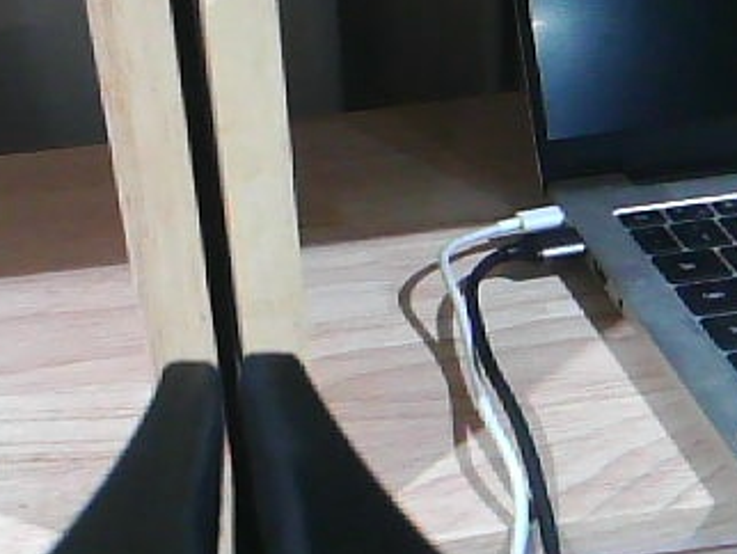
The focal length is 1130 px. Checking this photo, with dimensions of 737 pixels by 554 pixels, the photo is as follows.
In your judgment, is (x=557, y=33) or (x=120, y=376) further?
(x=557, y=33)

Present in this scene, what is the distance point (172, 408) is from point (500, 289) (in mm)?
342

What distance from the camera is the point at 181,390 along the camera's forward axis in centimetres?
10.8

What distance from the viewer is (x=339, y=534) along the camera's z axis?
8.5 centimetres

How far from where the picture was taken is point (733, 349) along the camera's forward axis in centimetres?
38.5

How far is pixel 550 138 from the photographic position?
1.563 feet

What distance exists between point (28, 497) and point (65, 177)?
0.234m

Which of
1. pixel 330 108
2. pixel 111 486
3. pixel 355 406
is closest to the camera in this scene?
pixel 111 486

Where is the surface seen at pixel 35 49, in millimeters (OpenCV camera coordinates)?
(-191, -130, 628)

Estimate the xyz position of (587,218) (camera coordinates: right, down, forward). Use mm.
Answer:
(83, -23, 452)

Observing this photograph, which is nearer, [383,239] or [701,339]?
[701,339]

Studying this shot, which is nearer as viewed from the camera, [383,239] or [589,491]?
[589,491]

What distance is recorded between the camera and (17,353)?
1.363 ft

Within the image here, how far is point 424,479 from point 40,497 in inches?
4.63

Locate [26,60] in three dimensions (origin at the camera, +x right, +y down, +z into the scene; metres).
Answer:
(-0.197, -0.124, 0.629)

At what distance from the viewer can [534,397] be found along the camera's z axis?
386 millimetres

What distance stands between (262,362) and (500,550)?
0.239 metres

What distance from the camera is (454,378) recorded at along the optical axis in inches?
15.55

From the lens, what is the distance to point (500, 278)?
0.445 meters

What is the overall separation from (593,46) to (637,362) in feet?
0.474

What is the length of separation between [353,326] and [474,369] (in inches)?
2.33

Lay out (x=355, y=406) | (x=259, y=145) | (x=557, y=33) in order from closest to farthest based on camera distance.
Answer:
(x=259, y=145), (x=355, y=406), (x=557, y=33)

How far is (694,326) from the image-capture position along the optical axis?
1.297 feet
